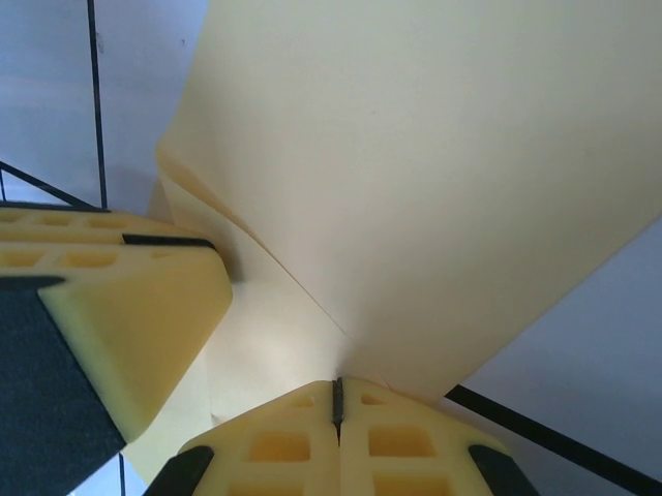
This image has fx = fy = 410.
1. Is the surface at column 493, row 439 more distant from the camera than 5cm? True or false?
True
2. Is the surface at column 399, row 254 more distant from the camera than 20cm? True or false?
False
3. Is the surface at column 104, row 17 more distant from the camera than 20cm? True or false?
False
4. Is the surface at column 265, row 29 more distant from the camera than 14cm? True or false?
False
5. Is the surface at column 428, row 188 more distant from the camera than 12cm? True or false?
False
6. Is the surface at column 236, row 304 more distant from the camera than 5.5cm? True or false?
True
